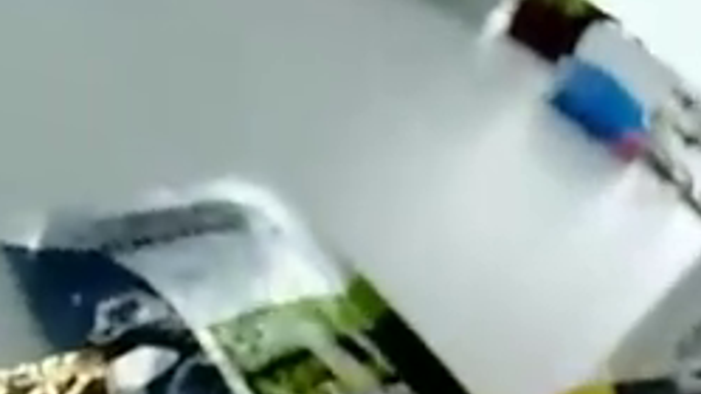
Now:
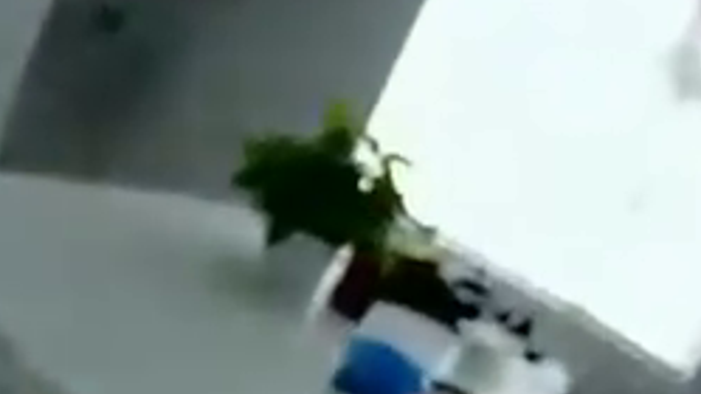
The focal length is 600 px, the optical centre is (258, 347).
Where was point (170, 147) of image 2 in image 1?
out of view
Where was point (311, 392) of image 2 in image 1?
[532, 105]
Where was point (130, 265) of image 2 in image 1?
out of view
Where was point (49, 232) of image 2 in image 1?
out of view
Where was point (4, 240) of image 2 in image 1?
out of view
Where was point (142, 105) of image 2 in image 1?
out of view
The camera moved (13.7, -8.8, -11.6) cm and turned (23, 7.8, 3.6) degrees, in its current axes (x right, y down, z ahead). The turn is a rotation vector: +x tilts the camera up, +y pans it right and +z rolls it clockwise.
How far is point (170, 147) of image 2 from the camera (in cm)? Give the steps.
Match in image 1: out of view, so can't triangulate
Depth ≈ 284.9 cm
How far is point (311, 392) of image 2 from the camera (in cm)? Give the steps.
Match in image 1: (532, 105)
Lens distortion: too large to triangulate
Depth ≈ 78.0 cm
